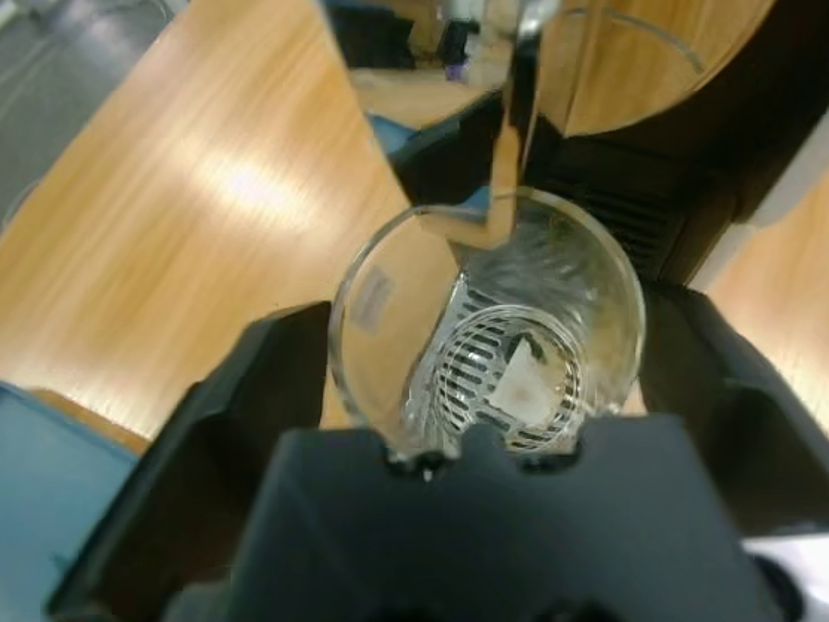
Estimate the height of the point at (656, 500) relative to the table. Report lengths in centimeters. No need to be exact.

Its height is 15 centimeters.

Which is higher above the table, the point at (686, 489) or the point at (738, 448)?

The point at (686, 489) is higher.

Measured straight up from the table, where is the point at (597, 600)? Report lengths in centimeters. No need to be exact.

Its height is 15 centimeters.

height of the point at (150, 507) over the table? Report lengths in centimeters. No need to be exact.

Its height is 14 centimeters.

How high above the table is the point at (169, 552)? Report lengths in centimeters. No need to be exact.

It's 14 centimeters up.

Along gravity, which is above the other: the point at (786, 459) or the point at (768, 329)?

It's the point at (786, 459).

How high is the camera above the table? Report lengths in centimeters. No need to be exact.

The camera is at 20 centimeters.

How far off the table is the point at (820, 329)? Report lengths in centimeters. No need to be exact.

It's 0 centimeters up.

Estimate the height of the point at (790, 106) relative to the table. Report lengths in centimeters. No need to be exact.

Its height is 15 centimeters.

